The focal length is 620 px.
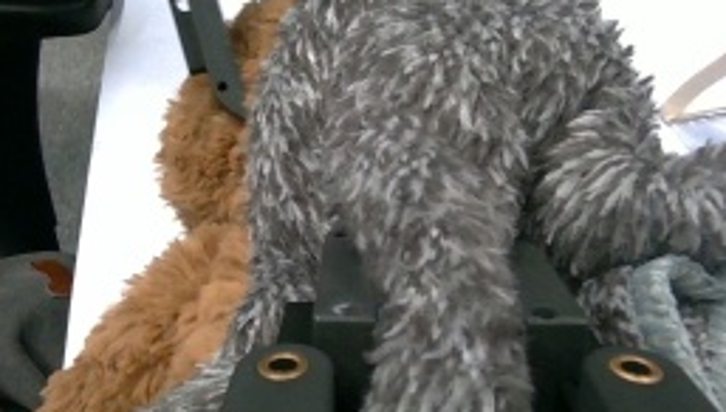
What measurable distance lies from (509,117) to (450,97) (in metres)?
0.01

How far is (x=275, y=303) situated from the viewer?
0.11m

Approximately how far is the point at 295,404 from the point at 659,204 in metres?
0.06

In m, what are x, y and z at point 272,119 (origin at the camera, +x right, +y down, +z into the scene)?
(-0.017, -0.016, 0.115)

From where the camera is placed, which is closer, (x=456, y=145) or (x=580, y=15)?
(x=456, y=145)

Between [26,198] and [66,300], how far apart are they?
0.540 ft

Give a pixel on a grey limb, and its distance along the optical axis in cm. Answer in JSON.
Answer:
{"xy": [427, 97], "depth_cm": 9.3}

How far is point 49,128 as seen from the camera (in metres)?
1.32

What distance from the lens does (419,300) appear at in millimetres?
74

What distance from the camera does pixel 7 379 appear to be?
1.048ft

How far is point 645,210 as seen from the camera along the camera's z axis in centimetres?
9.4

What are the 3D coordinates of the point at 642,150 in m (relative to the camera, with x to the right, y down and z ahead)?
(0.047, -0.009, 0.104)

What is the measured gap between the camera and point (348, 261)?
8.8 centimetres

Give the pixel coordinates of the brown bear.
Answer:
[187,266]

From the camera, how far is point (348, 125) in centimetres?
9.7

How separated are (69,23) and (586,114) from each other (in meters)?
0.34

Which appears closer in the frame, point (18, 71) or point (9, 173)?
point (18, 71)

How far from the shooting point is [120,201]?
0.30 metres

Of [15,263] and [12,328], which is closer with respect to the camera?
[12,328]
